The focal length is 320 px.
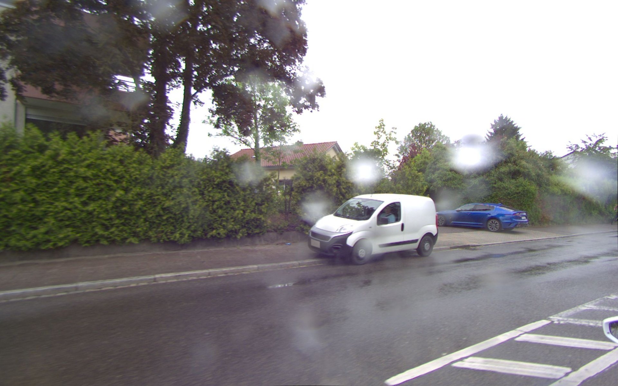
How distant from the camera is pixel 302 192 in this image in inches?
416

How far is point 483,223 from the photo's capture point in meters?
16.4

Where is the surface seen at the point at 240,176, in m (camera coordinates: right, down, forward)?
(-2.11, -0.55, 9.45)

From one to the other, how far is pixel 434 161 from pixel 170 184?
642 inches

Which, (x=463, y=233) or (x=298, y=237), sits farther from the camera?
(x=463, y=233)

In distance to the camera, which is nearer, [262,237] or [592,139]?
[262,237]

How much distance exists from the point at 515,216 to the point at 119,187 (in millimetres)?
16830

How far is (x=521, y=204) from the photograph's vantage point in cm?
1835

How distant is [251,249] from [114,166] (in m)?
4.01

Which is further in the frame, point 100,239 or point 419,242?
point 419,242

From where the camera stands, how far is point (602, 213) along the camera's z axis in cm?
2573

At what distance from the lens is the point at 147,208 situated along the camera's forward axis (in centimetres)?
823

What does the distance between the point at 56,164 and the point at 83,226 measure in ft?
4.91

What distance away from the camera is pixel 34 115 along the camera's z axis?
512 inches

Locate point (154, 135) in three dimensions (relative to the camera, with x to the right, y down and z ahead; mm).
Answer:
(-5497, -2033, 11130)

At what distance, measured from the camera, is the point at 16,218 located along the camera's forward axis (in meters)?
6.95

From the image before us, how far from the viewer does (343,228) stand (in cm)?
798

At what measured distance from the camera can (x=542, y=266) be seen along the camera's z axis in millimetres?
19396

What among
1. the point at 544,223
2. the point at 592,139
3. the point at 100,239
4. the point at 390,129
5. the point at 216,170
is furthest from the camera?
the point at 592,139

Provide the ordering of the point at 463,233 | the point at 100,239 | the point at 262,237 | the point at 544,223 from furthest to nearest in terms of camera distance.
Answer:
the point at 544,223 → the point at 463,233 → the point at 262,237 → the point at 100,239

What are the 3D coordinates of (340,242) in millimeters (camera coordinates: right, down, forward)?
(715, 1090, 7680)

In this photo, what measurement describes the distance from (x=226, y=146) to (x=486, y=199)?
52.3ft

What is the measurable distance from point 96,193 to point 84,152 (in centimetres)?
98
